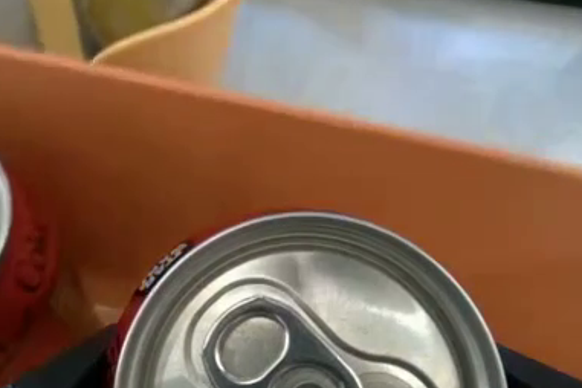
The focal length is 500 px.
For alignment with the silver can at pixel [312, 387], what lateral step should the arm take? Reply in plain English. That's 4 mm to the right.
